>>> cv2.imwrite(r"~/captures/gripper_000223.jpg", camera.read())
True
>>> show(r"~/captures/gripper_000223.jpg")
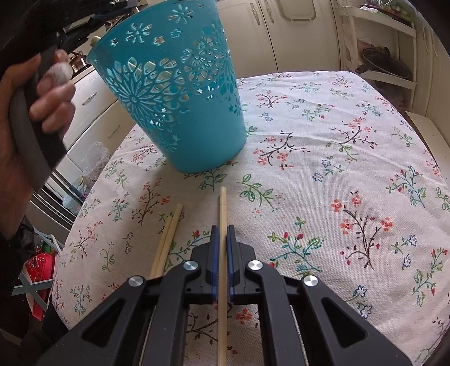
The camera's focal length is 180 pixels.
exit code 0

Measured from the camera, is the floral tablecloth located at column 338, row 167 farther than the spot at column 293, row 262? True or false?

true

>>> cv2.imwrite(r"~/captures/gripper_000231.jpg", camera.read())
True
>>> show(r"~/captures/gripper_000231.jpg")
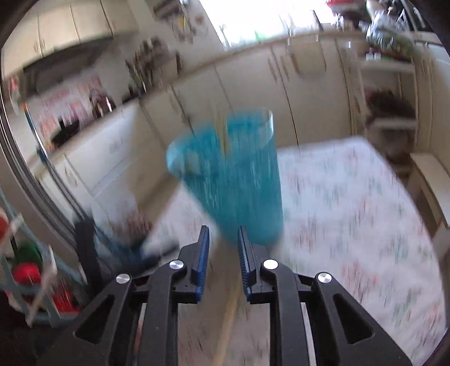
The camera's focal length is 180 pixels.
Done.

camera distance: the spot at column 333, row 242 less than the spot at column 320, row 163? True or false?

true

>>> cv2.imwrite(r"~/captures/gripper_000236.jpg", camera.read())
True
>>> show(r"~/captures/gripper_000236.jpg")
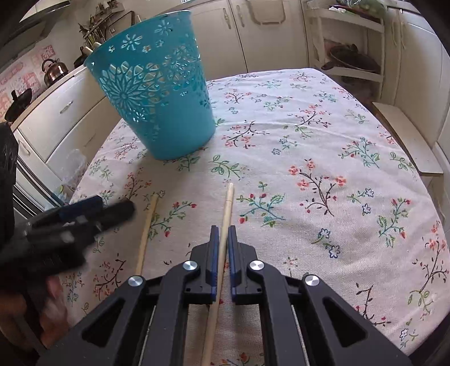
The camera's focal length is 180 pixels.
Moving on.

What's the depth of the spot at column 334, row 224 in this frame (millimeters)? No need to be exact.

I'd say 109mm.

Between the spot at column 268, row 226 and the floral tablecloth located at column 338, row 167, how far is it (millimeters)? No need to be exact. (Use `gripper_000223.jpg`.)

Around 83mm.

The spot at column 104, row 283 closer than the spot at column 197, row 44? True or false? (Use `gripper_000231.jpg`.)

true

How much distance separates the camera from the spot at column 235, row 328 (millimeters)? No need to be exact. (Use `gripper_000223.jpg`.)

Depth: 82mm.

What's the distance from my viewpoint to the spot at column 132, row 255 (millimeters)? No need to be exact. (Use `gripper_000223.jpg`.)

I'd say 141mm.

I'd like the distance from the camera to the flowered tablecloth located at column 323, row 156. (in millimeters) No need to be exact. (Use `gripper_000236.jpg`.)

About 153mm.

